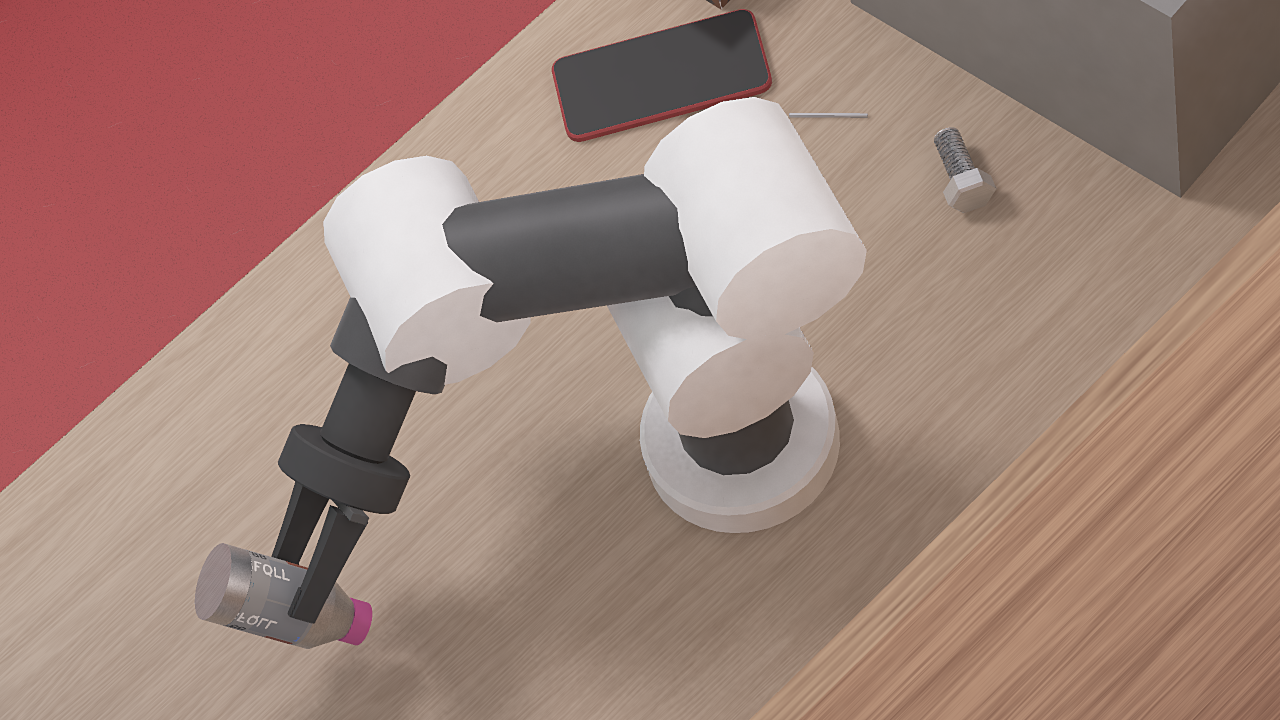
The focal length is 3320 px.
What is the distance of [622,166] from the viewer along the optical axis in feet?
7.968

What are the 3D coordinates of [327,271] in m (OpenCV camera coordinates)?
(-0.229, -0.065, 2.427)

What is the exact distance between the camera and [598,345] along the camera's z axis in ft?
7.733

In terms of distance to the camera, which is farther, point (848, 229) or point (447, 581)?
point (447, 581)

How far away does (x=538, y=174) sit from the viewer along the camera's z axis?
7.998 ft

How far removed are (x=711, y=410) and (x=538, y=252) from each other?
0.152 m

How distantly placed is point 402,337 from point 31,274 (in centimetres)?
129.0

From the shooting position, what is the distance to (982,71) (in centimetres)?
240.1

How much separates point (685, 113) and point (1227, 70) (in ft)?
1.327

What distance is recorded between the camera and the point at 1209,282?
186.9 cm

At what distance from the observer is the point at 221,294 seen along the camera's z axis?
10.730ft

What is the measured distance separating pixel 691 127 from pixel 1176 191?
1.453 feet

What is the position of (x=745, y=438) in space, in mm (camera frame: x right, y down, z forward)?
(70, 52, 2207)

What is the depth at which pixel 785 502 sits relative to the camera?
223.8cm

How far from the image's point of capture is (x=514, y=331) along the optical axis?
7.104ft

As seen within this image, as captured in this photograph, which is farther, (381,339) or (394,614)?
(394,614)
